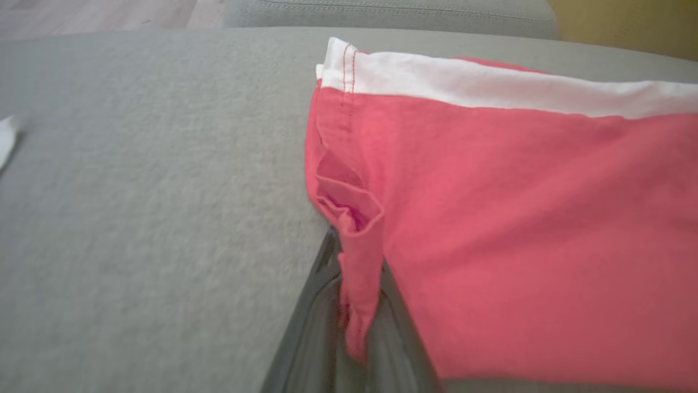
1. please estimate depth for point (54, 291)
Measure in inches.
3.3 inches
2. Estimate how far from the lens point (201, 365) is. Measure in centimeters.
7.8 centimeters
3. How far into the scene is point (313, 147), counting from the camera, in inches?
4.9 inches
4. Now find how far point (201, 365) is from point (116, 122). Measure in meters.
0.129 meters
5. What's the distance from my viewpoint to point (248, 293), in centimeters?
8.9 centimeters
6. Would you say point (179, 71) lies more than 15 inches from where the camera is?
No
